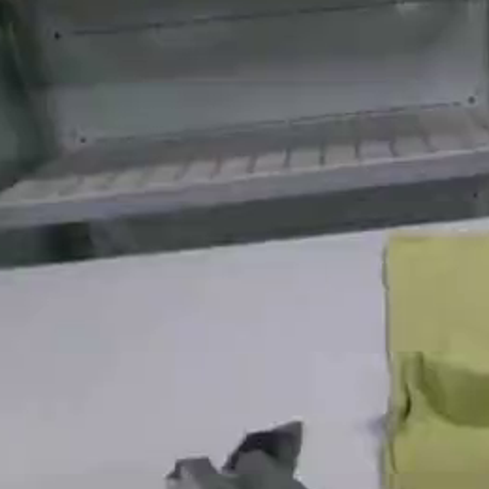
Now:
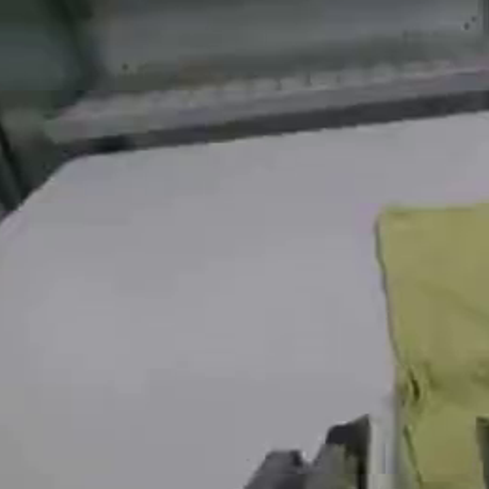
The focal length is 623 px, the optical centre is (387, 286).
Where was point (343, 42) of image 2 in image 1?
[331, 117]
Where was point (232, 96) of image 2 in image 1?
[196, 179]
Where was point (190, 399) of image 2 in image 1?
out of view
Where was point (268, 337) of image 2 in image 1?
out of view
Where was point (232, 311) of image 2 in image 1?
out of view
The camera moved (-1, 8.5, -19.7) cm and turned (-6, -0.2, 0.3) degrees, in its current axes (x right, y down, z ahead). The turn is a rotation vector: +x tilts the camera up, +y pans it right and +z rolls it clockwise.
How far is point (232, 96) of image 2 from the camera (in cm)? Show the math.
Same point in image 1: (196, 179)
Lens distortion: small
With the camera's turn undone = (196, 179) rotated by (6, 0.2, -0.3) degrees = (193, 112)
Parallax in x = 193 - 232 = -39 px
Pixels from centre = 193 - 387 = -194 px
Depth = (focal length · move right - pixels from centre · move ahead) / parallax = (623 · (-1) - (-194) · (-19.7)) / (-39) = (-623 - 3821.8) / (-39) = -4444.8 / (-39) = 114.0 cm
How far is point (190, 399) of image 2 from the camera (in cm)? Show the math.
Same point in image 1: out of view, so can't triangulate
Depth ≈ 33.5 cm
